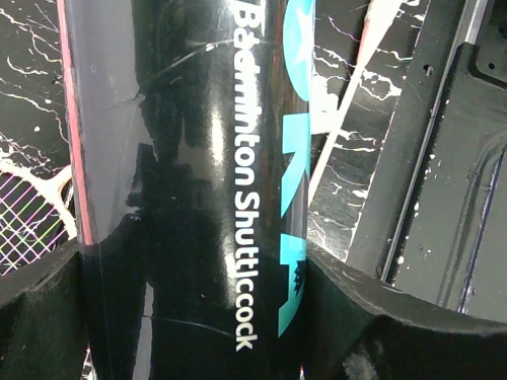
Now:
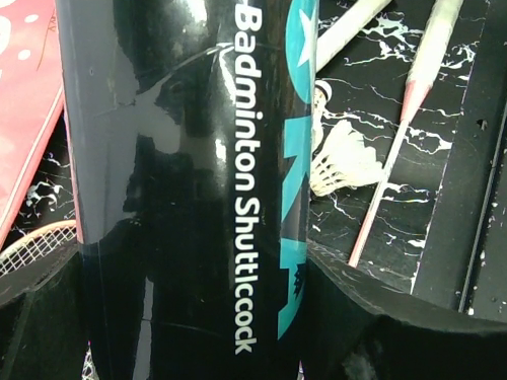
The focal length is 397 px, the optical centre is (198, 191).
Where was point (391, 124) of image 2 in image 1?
[346, 63]
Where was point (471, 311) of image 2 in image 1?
[400, 259]
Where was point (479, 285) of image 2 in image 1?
[410, 235]
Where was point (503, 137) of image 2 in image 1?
[446, 86]
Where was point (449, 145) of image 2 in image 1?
[399, 92]
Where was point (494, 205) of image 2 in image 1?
[431, 157]
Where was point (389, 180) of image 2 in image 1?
[341, 127]
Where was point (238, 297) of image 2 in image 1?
moved
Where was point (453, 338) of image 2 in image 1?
on the gripper
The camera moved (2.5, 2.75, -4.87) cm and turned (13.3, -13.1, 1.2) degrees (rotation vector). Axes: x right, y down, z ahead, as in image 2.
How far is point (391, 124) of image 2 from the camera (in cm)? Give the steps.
Same point in image 1: (346, 63)
Lens distortion: small
Corrected for the turn = (346, 63) rotated by (-13.3, 13.1, -1.2) degrees = (448, 146)
Disparity in x = 448 − 391 = 57 px
Pixels from centre = 448 − 198 = 250 px
Depth = (focal length × move right − pixels from centre × move ahead) ÷ disparity = (397 × 2.5 − 250 × (-4.87)) ÷ 57 = (992.5 − (-1217.5)) ÷ 57 = 2210 ÷ 57 = 38.8 cm
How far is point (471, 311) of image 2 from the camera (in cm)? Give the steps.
Same point in image 1: (400, 259)
Lens distortion: small
Corrected for the turn = (400, 259) rotated by (-13.3, 13.1, -1.2) degrees = (558, 375)
Disparity in x = 558 − 471 = 87 px
Pixels from centre = 558 − 198 = 360 px
Depth = (focal length × move right − pixels from centre × move ahead) ÷ disparity = (397 × 2.5 − 360 × (-4.87)) ÷ 87 = (992.5 − (-1753.2)) ÷ 87 = 2745.7 ÷ 87 = 31.6 cm
